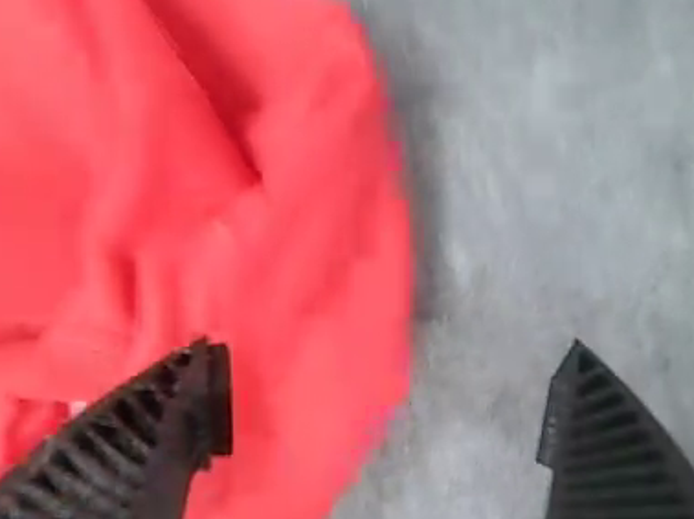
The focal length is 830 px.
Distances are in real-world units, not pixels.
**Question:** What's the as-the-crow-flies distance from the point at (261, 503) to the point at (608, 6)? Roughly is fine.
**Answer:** Best guess: 16 centimeters.

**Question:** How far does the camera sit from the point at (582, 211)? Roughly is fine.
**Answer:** Looks like 21 centimeters.

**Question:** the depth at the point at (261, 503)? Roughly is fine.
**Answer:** I'd estimate 23 centimeters.

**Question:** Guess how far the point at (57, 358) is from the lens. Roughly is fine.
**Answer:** Depth: 22 centimeters.

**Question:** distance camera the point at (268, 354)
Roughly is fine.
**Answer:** The point at (268, 354) sits about 22 centimeters away.

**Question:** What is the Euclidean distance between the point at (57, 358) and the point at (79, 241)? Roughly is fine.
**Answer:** They're about 3 centimeters apart.

